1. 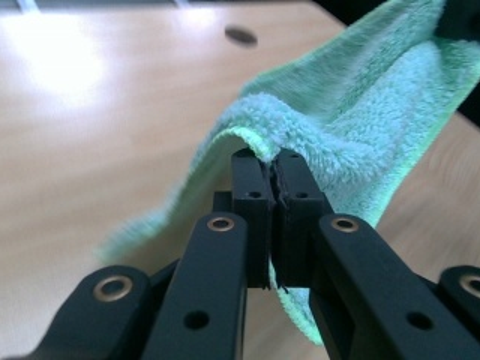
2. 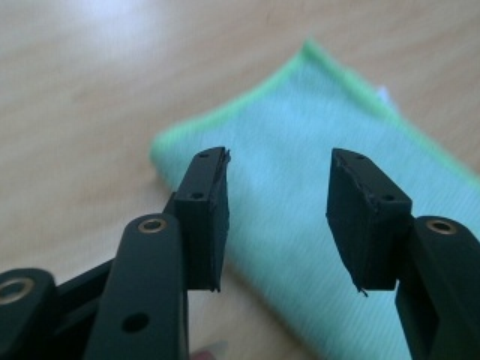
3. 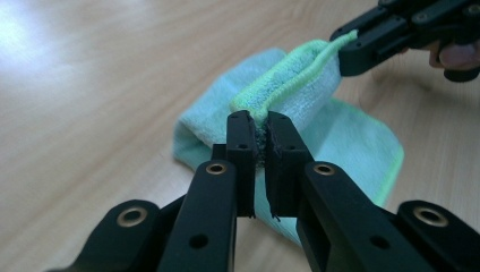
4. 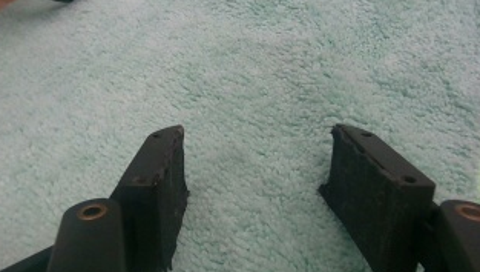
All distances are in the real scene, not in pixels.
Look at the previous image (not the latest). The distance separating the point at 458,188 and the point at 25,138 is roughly 12 inches.
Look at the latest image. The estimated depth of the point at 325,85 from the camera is 4 inches.
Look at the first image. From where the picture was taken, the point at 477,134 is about 19 inches away.
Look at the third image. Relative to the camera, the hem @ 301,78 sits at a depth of 5 inches.
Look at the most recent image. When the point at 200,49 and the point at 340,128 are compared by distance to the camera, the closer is the point at 340,128.
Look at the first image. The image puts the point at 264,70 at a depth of 16 inches.
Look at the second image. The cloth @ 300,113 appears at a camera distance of 7 inches.
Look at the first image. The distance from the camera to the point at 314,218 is 3 inches.
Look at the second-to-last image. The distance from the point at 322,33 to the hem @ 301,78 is 8 inches.
